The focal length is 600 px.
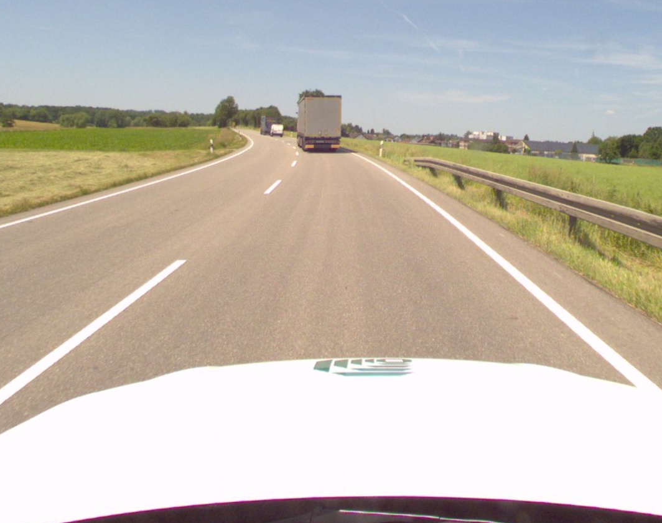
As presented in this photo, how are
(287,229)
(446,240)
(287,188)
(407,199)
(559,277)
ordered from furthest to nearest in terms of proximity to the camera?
(287,188) → (407,199) → (287,229) → (446,240) → (559,277)

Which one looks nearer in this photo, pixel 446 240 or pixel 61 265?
pixel 61 265

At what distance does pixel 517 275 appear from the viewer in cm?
641

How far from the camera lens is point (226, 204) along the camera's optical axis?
13114mm

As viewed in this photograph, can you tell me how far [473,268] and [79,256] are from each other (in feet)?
16.2

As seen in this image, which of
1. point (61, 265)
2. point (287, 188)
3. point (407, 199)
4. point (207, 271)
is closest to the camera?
point (207, 271)

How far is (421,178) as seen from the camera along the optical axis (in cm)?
1934

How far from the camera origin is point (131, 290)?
20.6ft

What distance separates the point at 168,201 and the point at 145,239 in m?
4.86

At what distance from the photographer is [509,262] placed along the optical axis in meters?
7.01

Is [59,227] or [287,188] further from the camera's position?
[287,188]

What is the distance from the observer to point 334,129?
3998cm

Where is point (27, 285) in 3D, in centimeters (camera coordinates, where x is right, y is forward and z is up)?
(-312, 656, -20)

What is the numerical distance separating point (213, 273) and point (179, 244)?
1984 mm

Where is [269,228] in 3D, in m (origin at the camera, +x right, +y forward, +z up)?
(-0.96, 9.82, 0.54)

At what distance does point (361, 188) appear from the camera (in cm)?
1622

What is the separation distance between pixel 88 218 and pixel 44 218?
811 millimetres

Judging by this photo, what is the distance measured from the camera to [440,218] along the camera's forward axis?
10524 millimetres

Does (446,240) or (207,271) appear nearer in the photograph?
(207,271)

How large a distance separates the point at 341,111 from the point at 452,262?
112 feet

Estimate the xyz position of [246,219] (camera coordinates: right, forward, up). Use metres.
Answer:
(-1.50, 10.94, 0.77)

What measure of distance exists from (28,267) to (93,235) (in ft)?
7.54

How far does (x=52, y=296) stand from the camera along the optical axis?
238 inches
